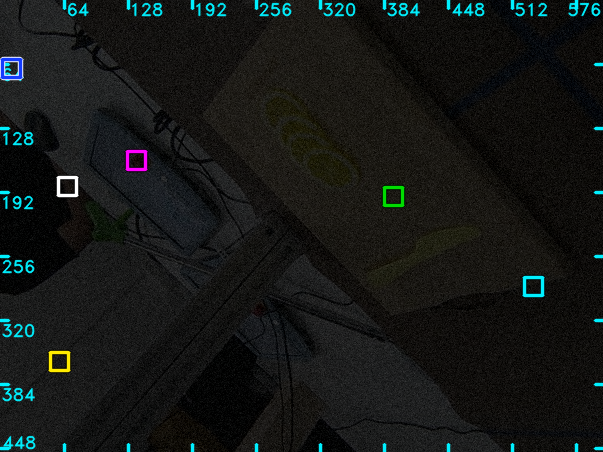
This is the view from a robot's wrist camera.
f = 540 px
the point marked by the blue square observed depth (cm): 107.5
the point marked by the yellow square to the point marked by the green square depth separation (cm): 171.6
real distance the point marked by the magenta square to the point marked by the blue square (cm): 40.0
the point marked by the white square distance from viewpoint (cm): 153.9
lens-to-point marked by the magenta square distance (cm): 92.6
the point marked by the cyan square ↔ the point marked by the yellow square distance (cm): 218.3
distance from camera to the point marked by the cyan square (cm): 52.5
